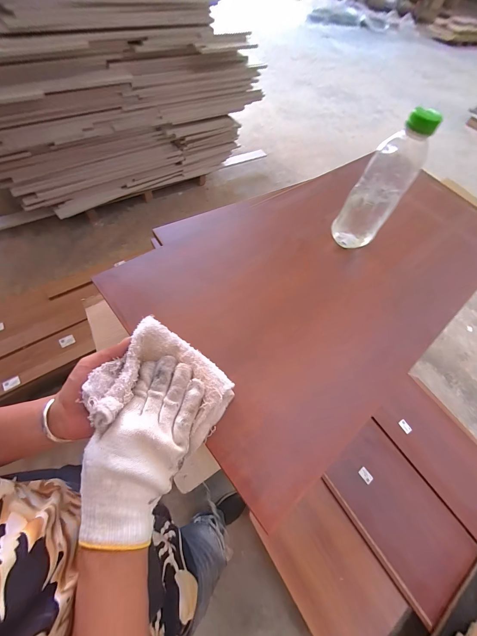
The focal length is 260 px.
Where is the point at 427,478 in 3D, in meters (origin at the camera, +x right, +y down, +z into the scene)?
(0.866, 0.737, 1.173)

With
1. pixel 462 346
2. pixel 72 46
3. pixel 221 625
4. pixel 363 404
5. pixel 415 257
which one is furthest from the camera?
pixel 462 346

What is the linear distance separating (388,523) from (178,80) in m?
2.414

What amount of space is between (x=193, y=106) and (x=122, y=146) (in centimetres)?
50.5

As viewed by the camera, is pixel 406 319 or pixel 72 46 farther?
pixel 72 46

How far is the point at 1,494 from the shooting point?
265 millimetres

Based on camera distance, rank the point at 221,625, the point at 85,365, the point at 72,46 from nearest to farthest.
the point at 85,365 < the point at 221,625 < the point at 72,46

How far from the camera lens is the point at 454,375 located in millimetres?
1528

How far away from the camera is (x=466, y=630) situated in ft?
2.916

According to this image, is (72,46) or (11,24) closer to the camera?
(11,24)

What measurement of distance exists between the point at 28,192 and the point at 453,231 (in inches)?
76.28

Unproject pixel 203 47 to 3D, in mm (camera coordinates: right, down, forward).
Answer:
(-183, -1431, 1353)

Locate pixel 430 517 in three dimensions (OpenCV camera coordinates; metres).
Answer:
(0.825, 0.858, 1.100)

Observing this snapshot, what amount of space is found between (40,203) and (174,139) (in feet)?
2.983

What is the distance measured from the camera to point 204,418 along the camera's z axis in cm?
30.5

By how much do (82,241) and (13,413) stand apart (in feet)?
5.565

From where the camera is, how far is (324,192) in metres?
0.569

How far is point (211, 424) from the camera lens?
1.013 ft

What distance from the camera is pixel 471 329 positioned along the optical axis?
5.649 ft

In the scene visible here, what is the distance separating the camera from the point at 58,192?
1469mm

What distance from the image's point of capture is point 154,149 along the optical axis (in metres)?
1.655

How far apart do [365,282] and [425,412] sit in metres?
1.142

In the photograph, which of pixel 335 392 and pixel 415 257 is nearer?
pixel 335 392
